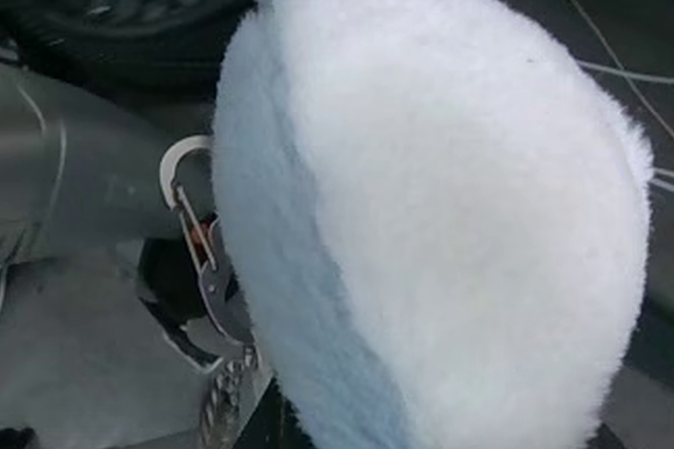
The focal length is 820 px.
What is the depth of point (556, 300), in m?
0.06
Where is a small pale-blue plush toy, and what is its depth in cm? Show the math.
Location: (433, 186)
Opposite edges: (260, 346), (646, 190)
Span in pixels = sqrt((646 - 260)**2 + (346 - 190)**2) = 416 px
Real span ~ 3.5 cm
Depth = focal length * real span / span in pixels = 820 * 3.5 / 416 = 6.9 cm
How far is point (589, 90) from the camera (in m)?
0.07
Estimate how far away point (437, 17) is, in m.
0.07
